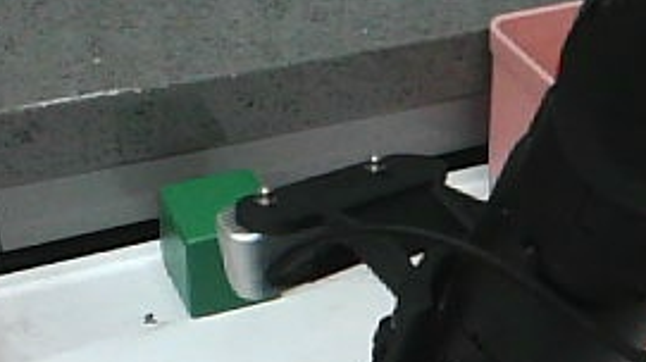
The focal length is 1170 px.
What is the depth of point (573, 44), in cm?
23.8
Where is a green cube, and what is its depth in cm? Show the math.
Pixel: (194, 201)
Opposite edges: (210, 177), (210, 313)
Span in the image = 313 - 177 = 136 px
Actual span ≈ 6.7 cm
Distance from the camera = focal length × actual span / span in the image = 1170 × 6.7 / 136 = 57.6 cm
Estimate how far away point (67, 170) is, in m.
0.56
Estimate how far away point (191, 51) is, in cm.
58.1
